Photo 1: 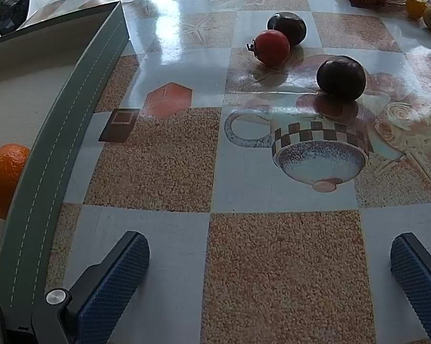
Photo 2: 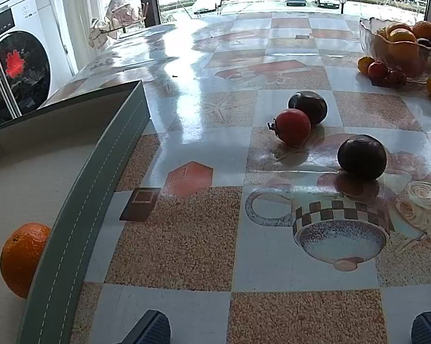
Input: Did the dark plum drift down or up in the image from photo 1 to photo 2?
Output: down
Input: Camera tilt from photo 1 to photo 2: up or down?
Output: up
